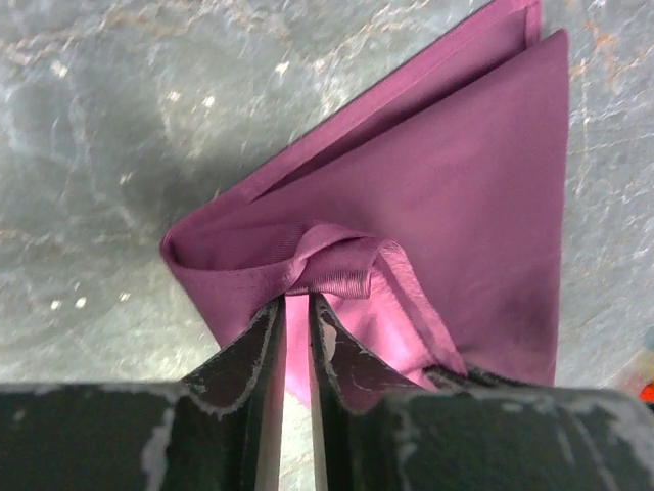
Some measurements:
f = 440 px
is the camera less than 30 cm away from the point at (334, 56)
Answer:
Yes.
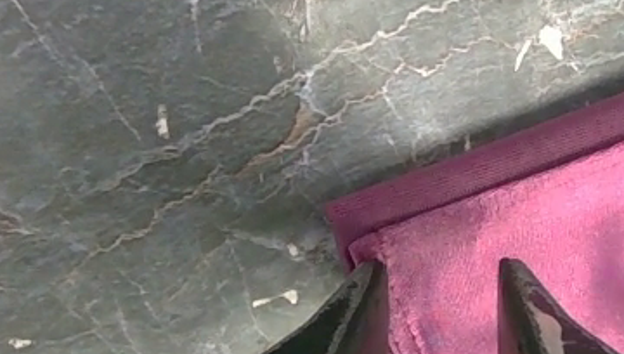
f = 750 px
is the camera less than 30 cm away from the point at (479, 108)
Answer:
Yes.
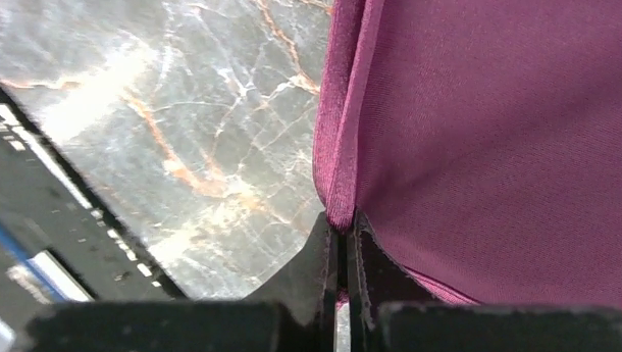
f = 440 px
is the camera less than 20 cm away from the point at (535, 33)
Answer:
Yes.
